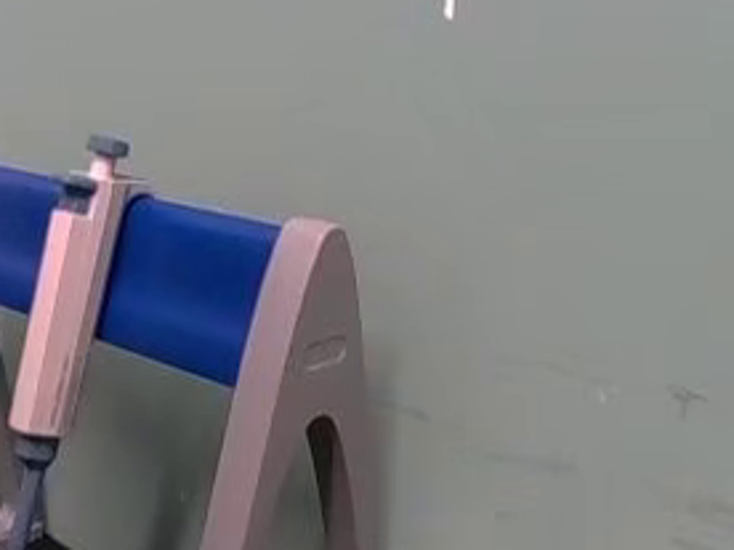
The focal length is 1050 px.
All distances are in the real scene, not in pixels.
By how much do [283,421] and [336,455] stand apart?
5.3 centimetres

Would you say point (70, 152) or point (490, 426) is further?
point (70, 152)

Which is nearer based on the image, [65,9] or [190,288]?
[190,288]

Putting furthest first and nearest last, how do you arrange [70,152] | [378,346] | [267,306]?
[70,152]
[378,346]
[267,306]

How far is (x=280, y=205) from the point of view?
0.541 metres

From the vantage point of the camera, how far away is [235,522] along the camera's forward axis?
41.1cm

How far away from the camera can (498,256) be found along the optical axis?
473 millimetres

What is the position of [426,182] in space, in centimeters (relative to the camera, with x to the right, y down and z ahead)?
(2.5, -4.1, 49.0)

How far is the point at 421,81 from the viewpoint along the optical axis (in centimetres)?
48.5

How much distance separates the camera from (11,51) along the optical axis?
25.74 inches

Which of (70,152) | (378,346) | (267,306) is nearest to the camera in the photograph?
(267,306)

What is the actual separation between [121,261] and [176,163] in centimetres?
12.6

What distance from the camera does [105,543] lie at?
662mm

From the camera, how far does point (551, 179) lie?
455 millimetres

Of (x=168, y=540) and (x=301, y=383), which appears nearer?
(x=301, y=383)

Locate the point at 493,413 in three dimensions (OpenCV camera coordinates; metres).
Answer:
(0.056, 0.063, 0.484)

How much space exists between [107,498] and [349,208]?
27.4 centimetres

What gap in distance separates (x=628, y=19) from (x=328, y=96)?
0.146m

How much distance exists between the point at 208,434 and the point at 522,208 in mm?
235

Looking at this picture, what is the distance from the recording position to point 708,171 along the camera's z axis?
0.419 m

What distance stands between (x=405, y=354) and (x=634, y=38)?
0.170 m

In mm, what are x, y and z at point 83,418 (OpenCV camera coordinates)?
(-184, 93, 660)

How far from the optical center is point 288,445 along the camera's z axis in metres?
0.421
